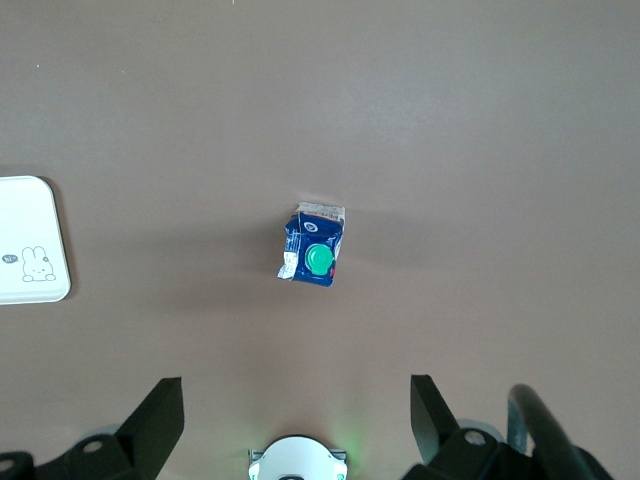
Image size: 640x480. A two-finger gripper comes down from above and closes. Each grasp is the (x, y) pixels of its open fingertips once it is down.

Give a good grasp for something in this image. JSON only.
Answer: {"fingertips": [[278, 242], [346, 255]]}

